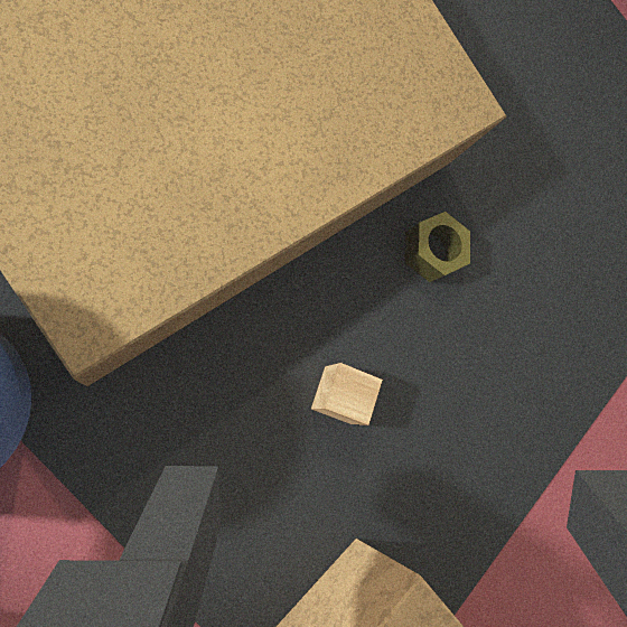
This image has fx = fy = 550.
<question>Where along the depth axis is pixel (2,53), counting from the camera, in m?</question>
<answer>Close to 0.17 metres.</answer>
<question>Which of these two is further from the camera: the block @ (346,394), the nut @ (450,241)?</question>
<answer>The nut, by depth.</answer>
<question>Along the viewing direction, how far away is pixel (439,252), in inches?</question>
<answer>Maybe 10 inches.</answer>
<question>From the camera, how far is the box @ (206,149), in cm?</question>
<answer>It's roughly 18 centimetres from the lens.</answer>
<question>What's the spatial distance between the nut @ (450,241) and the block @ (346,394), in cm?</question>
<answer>My estimate is 9 centimetres.</answer>
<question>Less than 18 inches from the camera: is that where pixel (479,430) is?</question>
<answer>yes</answer>
